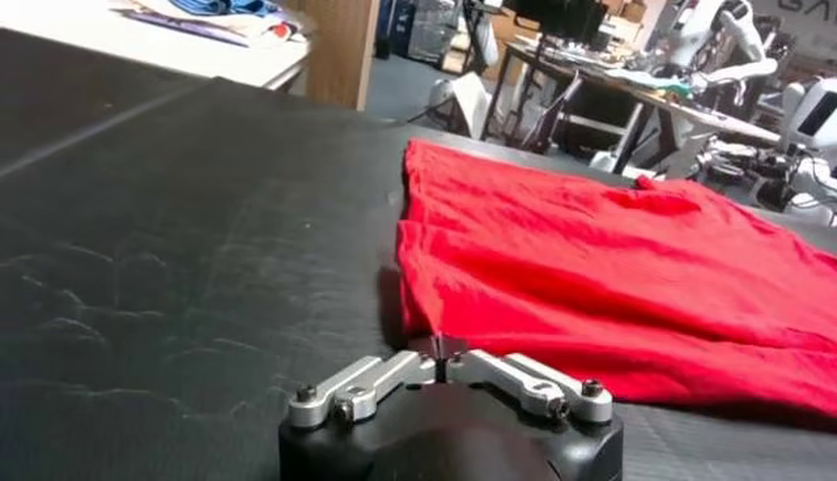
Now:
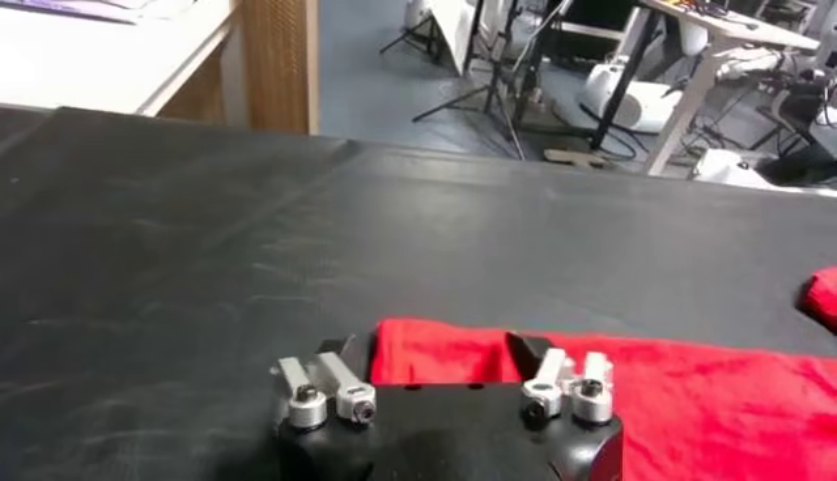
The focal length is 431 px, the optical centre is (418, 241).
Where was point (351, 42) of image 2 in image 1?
[380, 113]
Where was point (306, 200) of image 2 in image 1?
[369, 140]
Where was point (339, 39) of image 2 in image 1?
[370, 110]
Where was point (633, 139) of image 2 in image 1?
hidden
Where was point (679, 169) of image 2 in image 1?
hidden
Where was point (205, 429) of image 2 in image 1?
[321, 203]
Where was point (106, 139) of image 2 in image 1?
[244, 95]
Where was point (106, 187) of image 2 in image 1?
[249, 114]
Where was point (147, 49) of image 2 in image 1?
[255, 63]
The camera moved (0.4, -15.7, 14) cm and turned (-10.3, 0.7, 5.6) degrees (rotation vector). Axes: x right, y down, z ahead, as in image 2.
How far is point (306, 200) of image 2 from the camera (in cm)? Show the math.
Same point in image 1: (369, 140)
Lens distortion: small
With the camera's turn undone = (369, 140) rotated by (10.3, -0.7, -5.6) degrees = (346, 60)
Shift in y = 60 − 200 = -140 px
Pixels from centre = 60 − 241 = -181 px
Depth = (focal length × move down − pixels from centre × move ahead) / shift = (431 × (-15.7) − (-181) × 14) / (-140) = (-6766.7 − (-2534)) / (-140) = -4232.7 / (-140) = 30.2 cm
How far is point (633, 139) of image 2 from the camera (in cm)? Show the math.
Same point in image 1: hidden, so can't triangulate
Depth by eye ≈ 247.7 cm
